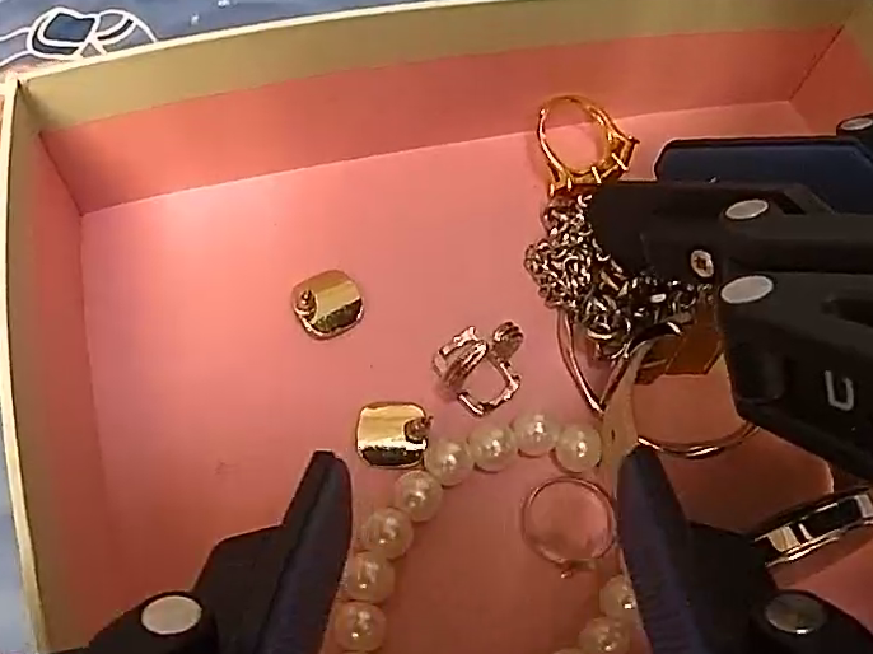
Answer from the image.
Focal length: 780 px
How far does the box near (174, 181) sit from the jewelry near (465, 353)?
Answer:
74 millimetres.
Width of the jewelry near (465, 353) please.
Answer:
19 millimetres.
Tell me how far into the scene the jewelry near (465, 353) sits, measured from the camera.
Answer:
160 millimetres.
